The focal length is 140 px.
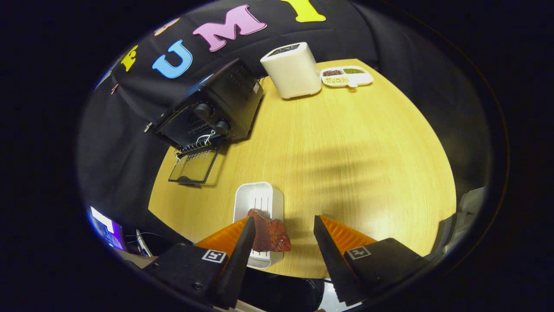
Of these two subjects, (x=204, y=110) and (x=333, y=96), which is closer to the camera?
(x=204, y=110)

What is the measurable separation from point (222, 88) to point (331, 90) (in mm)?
284

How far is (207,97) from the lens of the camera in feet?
0.750

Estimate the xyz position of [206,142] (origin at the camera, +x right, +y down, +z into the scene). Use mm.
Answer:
(-215, -64, 362)

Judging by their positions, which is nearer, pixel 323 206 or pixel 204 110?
pixel 323 206

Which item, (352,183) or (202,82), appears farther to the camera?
(202,82)

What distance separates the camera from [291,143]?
0.294m

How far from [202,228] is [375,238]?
0.368m

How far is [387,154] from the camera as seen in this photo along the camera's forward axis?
7.64 inches

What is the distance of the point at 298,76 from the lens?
28.4cm

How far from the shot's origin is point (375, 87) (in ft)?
0.893

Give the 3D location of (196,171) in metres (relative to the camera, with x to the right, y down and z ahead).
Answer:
(-0.270, 0.035, 0.393)

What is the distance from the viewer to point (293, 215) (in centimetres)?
21.6

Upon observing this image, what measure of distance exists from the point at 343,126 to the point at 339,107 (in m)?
0.072

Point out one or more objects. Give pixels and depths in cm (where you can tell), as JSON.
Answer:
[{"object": "wire rack", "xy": [199, 145]}, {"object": "white divided dish", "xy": [346, 76], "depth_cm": 31.7}, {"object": "white box-shaped appliance", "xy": [292, 69], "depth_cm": 26.6}, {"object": "black toaster oven", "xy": [216, 108], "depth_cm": 25.7}, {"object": "round wooden counter", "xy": [355, 164], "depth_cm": 21.3}, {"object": "white rectangular tray", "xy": [259, 201], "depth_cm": 23.5}]

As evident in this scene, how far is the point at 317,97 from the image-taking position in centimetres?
33.8

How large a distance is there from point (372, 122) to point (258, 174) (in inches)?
10.61

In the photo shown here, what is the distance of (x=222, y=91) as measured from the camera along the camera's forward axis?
0.254 meters
